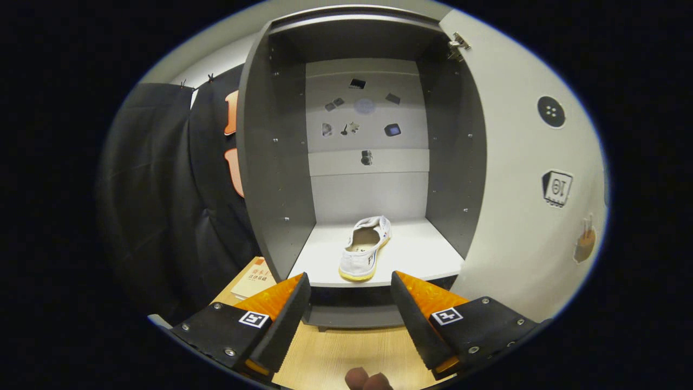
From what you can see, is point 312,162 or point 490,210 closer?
point 490,210

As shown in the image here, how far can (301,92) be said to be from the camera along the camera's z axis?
0.40 m

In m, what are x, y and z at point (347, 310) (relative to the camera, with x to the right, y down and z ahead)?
(-0.010, 0.329, 0.386)

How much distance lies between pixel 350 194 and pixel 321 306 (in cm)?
38.1

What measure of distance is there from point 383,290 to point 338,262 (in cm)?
22.6

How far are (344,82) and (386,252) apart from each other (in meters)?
0.56

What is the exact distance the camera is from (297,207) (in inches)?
15.23

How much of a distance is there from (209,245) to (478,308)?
115.7 centimetres

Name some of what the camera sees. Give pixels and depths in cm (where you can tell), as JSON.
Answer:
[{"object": "square coded marker", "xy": [254, 319]}, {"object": "cabinet shelf", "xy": [422, 255], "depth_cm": 34.0}, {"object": "round button sticker", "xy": [551, 112]}, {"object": "desk", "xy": [346, 355]}, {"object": "open cabinet door", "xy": [520, 179]}, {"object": "shoe", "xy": [364, 247]}]

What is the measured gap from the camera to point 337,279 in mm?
289

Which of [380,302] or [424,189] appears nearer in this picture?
[380,302]

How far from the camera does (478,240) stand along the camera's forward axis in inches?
9.10

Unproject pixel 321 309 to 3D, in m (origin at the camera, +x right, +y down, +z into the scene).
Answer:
(-0.082, 0.331, 0.392)

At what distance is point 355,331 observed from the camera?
1.312 feet

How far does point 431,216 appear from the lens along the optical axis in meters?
0.48

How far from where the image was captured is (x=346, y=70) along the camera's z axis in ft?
1.33

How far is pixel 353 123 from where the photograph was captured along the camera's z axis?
462mm

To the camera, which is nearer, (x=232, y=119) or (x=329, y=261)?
(x=329, y=261)
